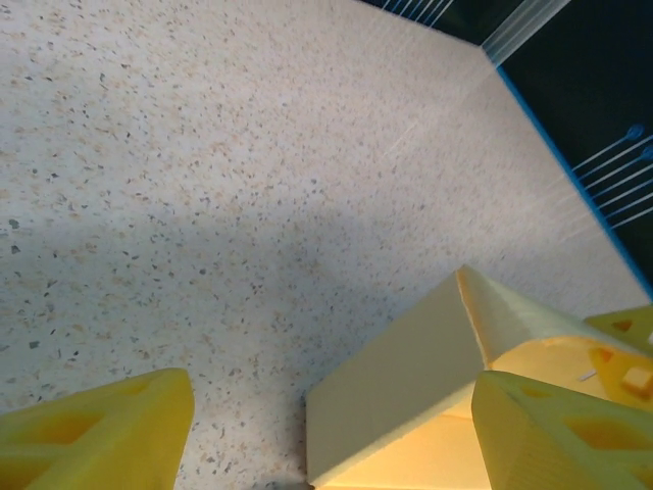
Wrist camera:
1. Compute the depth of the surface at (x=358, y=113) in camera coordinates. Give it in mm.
That's 353 mm.
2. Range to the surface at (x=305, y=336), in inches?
I'd estimate 8.5 in.
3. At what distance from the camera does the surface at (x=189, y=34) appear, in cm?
About 27.9 cm from the camera.
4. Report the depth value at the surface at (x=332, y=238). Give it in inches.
Maybe 10.3 in.
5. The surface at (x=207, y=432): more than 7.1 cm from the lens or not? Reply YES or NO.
YES
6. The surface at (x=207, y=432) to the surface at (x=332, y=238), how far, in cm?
They're about 13.7 cm apart.
